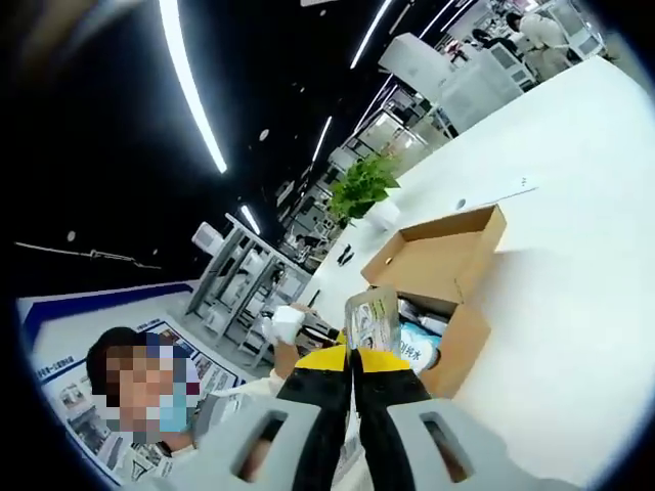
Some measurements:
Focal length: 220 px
Guess how far point (295, 204) is from the lens.
520 centimeters
Please tell me the depth of point (506, 110) as seen from the camera.
42 centimeters
Distance of point (184, 161) from the lens?
191 centimeters
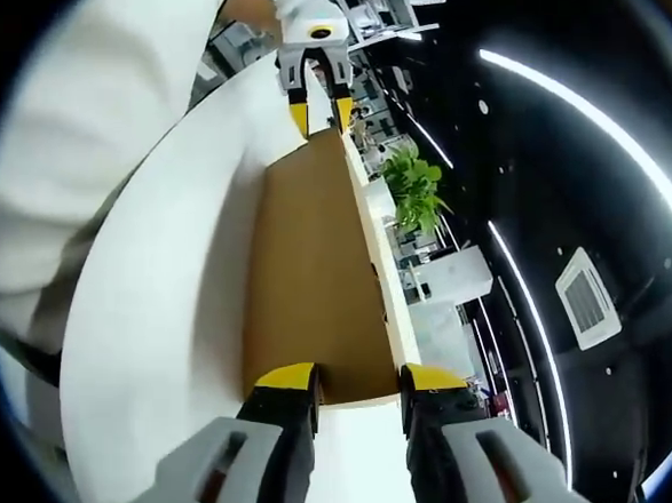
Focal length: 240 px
Guess how far point (501, 192) is from the lens.
302 centimeters
Please tell me the depth of point (482, 169) as seen from the camera.
335 centimeters
Distance of point (432, 376) from the lens?
9 centimeters
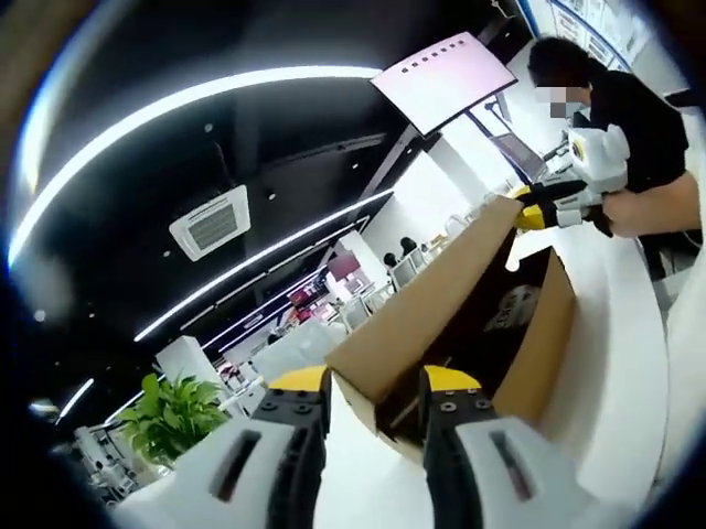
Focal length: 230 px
Guess how far point (528, 376) is from the lens.
14 centimeters
Please tell me the depth of point (193, 283) as seen from the camera.
292 centimeters
Distance of point (259, 218) from the lens?
319 centimeters
